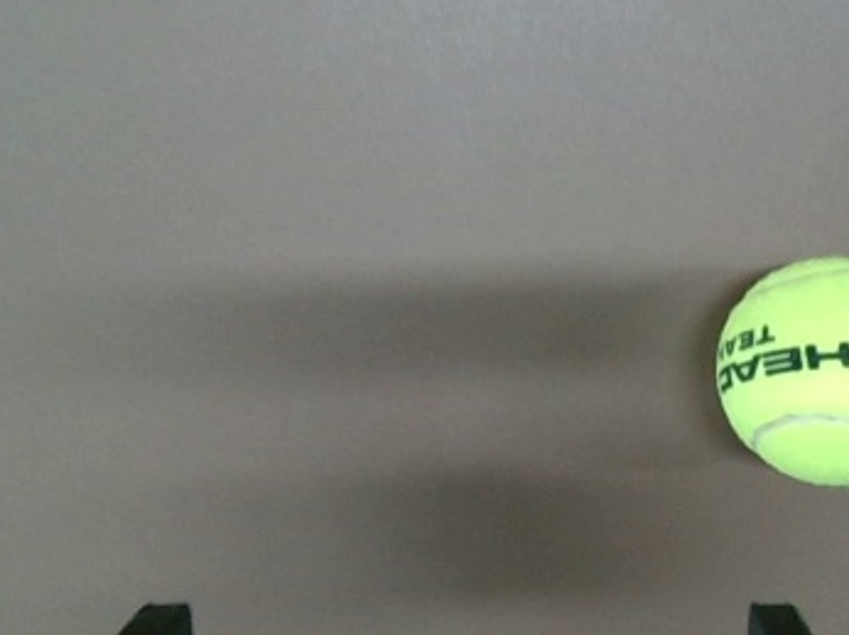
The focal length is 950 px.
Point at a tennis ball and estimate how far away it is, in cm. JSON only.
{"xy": [833, 351], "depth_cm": 24.9}
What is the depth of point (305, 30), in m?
0.29
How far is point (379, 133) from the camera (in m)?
0.29
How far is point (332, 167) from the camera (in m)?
0.29
